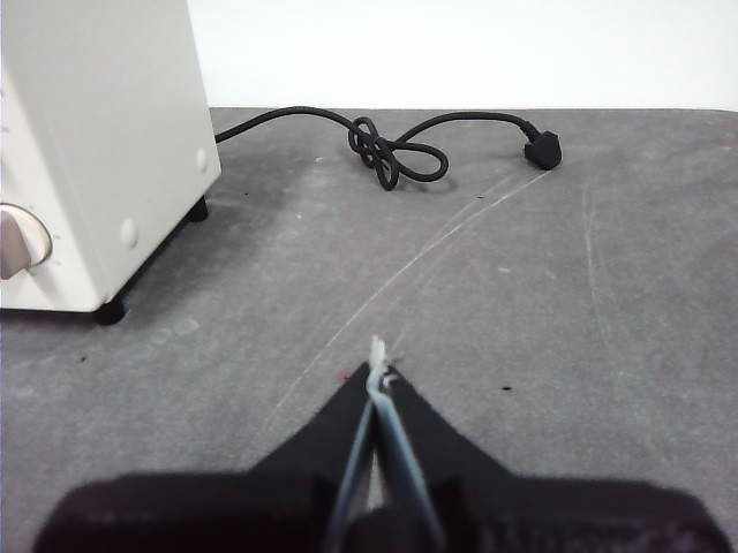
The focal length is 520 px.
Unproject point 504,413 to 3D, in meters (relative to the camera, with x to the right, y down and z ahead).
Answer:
(0.065, 0.072, 0.270)

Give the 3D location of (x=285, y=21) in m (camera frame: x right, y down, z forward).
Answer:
(-0.116, -0.318, 0.653)

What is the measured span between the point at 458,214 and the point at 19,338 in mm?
332

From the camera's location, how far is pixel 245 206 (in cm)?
47.0

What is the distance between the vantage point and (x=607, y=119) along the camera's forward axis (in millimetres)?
651

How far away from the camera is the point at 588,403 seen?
0.899ft

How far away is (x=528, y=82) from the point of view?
673mm

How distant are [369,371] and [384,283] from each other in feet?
0.818

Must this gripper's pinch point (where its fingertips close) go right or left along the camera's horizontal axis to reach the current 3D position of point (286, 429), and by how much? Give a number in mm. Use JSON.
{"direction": "left", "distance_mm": 46}

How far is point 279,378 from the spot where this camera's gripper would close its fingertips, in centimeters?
17.1

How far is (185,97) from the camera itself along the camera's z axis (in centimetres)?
37.1

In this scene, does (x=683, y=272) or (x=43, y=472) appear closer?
(x=43, y=472)

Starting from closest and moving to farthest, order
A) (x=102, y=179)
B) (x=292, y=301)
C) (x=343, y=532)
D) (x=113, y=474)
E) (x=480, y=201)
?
(x=343, y=532) → (x=113, y=474) → (x=102, y=179) → (x=292, y=301) → (x=480, y=201)

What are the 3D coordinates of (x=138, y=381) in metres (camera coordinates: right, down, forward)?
(-0.133, 0.060, 0.291)

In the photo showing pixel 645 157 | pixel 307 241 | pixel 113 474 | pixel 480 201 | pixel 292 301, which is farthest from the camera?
pixel 645 157

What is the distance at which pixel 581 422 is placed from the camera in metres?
0.264

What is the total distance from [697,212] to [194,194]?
0.417 meters

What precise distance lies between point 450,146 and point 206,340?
37.2 cm

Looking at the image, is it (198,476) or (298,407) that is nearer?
(198,476)

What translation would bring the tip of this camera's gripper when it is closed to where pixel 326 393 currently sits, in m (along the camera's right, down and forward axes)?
(-0.028, 0.039, 0.149)

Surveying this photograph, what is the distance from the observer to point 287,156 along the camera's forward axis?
570 mm

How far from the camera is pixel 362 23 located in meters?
0.647

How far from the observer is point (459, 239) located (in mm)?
417

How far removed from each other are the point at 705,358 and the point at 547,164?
26.9 cm

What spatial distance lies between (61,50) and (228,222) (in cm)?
20.5

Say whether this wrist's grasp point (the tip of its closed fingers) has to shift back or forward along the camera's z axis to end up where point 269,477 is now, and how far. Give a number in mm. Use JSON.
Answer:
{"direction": "back", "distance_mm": 77}

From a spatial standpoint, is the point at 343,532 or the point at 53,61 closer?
the point at 343,532
